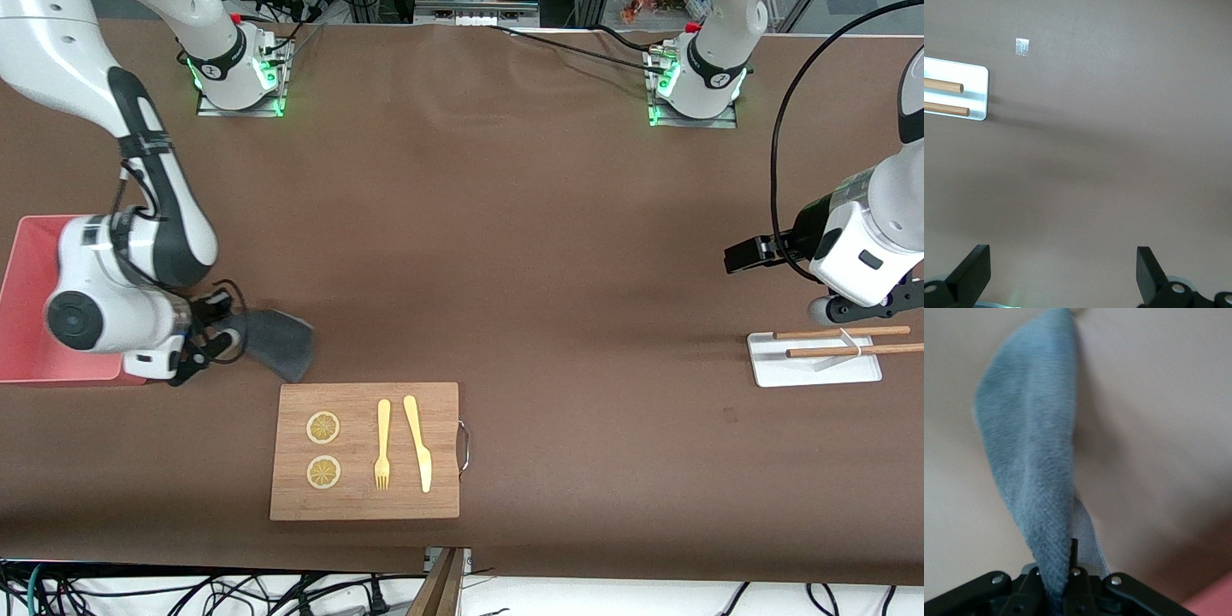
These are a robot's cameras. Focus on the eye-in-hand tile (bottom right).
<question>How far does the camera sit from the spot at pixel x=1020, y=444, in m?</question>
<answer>0.185 m</answer>
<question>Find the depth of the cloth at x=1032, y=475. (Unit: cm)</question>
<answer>15.3 cm</answer>
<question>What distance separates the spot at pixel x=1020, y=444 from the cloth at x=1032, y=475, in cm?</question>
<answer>4.2 cm</answer>
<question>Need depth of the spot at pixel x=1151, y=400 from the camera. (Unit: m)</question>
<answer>0.200 m</answer>
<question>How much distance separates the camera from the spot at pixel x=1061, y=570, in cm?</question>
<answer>11.8 cm</answer>
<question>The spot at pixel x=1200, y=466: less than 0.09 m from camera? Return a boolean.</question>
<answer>false</answer>
